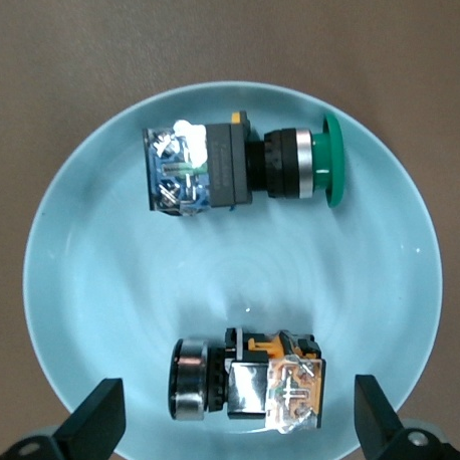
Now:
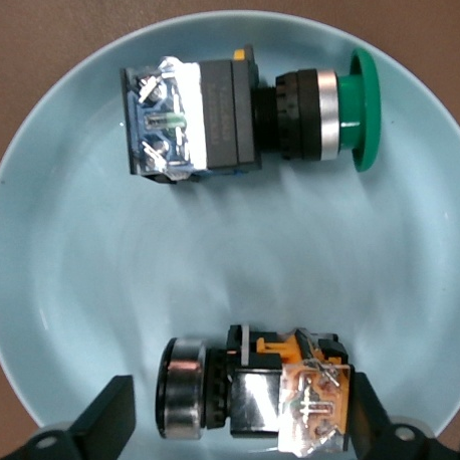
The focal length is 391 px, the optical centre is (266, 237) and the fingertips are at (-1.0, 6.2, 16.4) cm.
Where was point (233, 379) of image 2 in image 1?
[230, 371]
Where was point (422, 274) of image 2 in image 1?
[382, 286]
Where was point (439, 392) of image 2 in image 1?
[395, 379]
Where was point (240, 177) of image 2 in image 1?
[235, 209]
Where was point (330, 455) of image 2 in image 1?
[308, 432]
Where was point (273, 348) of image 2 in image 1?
[262, 346]
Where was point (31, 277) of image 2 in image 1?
[63, 288]
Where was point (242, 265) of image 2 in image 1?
[236, 279]
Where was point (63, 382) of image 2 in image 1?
[84, 371]
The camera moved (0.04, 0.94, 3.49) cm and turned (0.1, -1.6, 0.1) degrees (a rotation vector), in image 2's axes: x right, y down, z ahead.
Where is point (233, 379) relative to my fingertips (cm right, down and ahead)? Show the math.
Same point in image 1: (230, 371)
Lens distortion: small
With the camera's turn undone = (230, 371) rotated by (-0.1, 1.6, -0.1) degrees = (241, 372)
Parallax in x = 241 - 233 = 8 px, too small to triangulate
Depth by eye ≈ 13.2 cm
Right of the camera = (x - centre x) × depth / focal length = (233 - 266) × 13.2 / 391 = -1.1 cm
Down from the camera = (y - centre y) × depth / focal length = (379 - 237) × 13.2 / 391 = 4.8 cm
From the fingertips = (right, down, depth) - fingertips = (-1.1, 4.8, 13.2) - (-1.0, 6.2, 16.4) = (-0.1, -1.4, -3.2) cm
Between the fingers? maybe
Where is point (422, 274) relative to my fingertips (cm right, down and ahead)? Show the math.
Same point in image 1: (382, 286)
Lens distortion: small
With the camera's turn undone = (382, 286) rotated by (-0.1, 1.6, -0.1) degrees = (394, 287)
Parallax in x = 394 - 422 = -28 px
Pixels from centre = 394 - 266 = 128 px
Depth = (focal length × move right - pixels from centre × move ahead) / parallax = (391 × 0.04 - 128 × 3.49) / (-28) = (15.64 - 446.72) / (-28) = -431.08 / (-28) = 15.4 cm
Right of the camera = (x - centre x) × depth / focal length = (422 - 266) × 15.4 / 391 = 6.1 cm
Down from the camera = (y - centre y) × depth / focal length = (274 - 237) × 15.4 / 391 = 1.5 cm
From the fingertips = (right, down, depth) - fingertips = (6.1, 1.5, 15.4) - (-1.0, 6.2, 16.4) = (7.1, -4.7, -1.0) cm
Between the fingers? no
